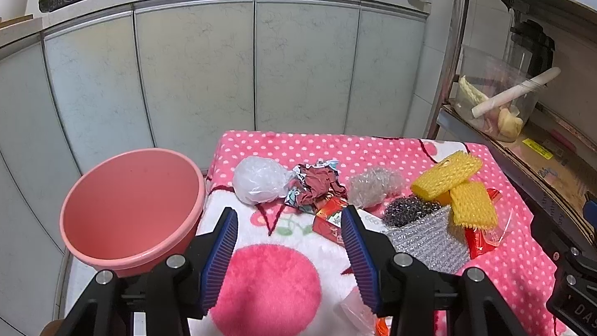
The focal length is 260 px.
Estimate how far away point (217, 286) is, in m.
0.08
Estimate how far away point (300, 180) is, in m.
0.28
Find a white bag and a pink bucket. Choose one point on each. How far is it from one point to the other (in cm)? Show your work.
White bag: pixel (257, 180), depth ≈ 27.7 cm
Pink bucket: pixel (132, 206), depth ≈ 38.9 cm
Offset in the image plane ≈ 26.0 cm
Depth offset = 38.9 - 27.7 = 11.2 cm
Distance = √(offset in the image plane² + depth offset²) = √(26.0² + 11.2²) = 28.3 cm
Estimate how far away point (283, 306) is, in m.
0.20
